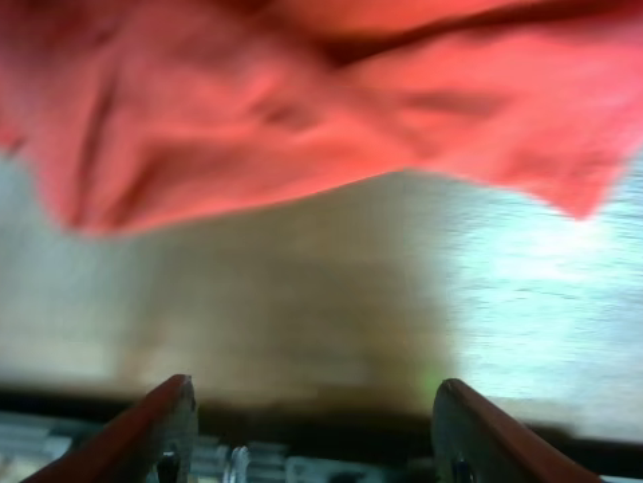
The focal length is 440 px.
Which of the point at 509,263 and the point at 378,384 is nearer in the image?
the point at 509,263

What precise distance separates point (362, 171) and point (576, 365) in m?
0.17

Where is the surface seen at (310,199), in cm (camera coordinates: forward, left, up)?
(20.2, 0.5, 2.0)

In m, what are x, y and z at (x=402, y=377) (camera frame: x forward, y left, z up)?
(0.267, -0.049, -0.083)

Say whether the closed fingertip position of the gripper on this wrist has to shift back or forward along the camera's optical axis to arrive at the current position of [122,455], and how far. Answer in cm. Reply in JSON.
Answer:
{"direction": "back", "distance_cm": 3.4}

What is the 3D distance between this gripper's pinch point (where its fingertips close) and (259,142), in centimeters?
12.0

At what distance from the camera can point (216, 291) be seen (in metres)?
0.24

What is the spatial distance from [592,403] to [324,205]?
0.686 ft

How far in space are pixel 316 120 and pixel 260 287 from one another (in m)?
0.10

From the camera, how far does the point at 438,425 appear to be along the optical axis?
9.4 cm

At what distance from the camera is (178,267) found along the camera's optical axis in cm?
23.2

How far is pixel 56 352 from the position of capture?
28.2cm

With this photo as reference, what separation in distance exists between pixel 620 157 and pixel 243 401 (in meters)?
0.26

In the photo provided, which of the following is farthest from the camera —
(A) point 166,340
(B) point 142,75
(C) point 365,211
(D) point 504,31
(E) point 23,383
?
(E) point 23,383

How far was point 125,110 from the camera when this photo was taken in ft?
0.60

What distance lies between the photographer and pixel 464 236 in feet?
0.68

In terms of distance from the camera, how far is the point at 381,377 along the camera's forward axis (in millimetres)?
268

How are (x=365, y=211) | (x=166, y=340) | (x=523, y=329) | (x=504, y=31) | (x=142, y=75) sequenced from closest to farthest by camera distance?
(x=504, y=31) < (x=142, y=75) < (x=365, y=211) < (x=523, y=329) < (x=166, y=340)

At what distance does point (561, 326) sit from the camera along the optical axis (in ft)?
0.77

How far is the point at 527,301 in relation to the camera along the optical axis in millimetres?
225

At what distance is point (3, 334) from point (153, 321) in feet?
0.36

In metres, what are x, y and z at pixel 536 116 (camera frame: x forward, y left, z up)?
(0.169, -0.083, 0.049)

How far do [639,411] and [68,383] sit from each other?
373 millimetres

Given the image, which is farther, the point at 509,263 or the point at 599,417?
the point at 599,417

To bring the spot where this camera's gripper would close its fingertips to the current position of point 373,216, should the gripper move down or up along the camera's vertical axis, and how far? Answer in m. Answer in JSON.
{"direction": "up", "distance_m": 0.046}

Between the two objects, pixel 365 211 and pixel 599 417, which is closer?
pixel 365 211

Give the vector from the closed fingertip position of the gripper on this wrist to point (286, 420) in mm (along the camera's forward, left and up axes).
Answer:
(207, 23, -90)
